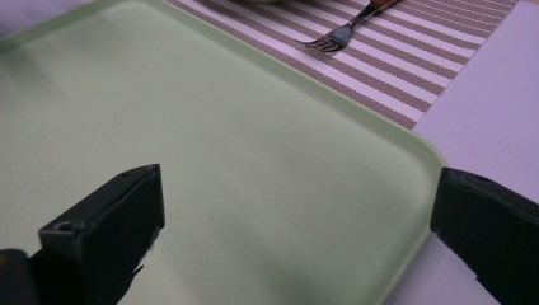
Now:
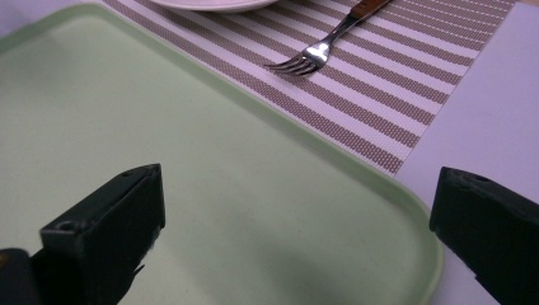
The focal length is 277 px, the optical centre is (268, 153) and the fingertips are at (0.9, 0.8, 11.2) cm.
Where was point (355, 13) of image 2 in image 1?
[374, 4]
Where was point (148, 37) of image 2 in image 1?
[190, 17]
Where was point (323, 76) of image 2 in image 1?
[345, 55]
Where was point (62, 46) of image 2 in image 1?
[112, 24]
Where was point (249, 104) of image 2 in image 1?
[281, 72]
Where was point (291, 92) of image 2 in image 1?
[317, 66]
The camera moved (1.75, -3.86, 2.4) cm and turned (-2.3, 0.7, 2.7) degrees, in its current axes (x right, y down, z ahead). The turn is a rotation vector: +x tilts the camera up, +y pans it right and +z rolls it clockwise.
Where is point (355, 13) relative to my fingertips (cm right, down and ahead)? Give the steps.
Match in image 1: (374, 4)
Lens distortion: small
With the camera's turn undone = (374, 4) rotated by (2.3, -0.7, -2.7) degrees = (365, -15)
Parallax in y = -15 - 13 = -28 px
Pixels from centre = -15 - 153 = -168 px
Depth = (focal length * move down - pixels from centre * move ahead) / parallax = (277 * (-3.86) - (-168) * 2.4) / (-28) = (-1069.22 - (-403.2)) / (-28) = -666.02 / (-28) = 23.8 cm
Right of the camera = (x - centre x) * depth / focal length = (355 - 268) * 23.8 / 277 = 7.5 cm
Down from the camera = (y - centre y) * depth / focal length = (13 - 153) * 23.8 / 277 = -12.0 cm
From the fingertips = (right, down, depth) - fingertips = (7.5, -12.0, 23.8) - (0.9, 0.8, 11.2) = (6.6, -12.8, 12.6) cm
Between the fingers? no
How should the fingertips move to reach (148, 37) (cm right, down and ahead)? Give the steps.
Match in image 1: (190, 17)
Lens distortion: small
With the camera's turn undone = (190, 17) rotated by (2.3, -0.7, -2.7) degrees = (178, 6)
Parallax in y = 6 - 37 = -31 px
Pixels from centre = 6 - 153 = -147 px
Depth = (focal length * move down - pixels from centre * move ahead) / parallax = (277 * (-3.86) - (-147) * 2.4) / (-31) = (-1069.22 - (-352.8)) / (-31) = -716.42 / (-31) = 23.1 cm
Right of the camera: about -10.1 cm
Down from the camera: about -9.8 cm
From the fingertips = (right, down, depth) - fingertips = (-10.1, -9.8, 23.1) - (0.9, 0.8, 11.2) = (-11.0, -10.6, 11.9) cm
Between the fingers? no
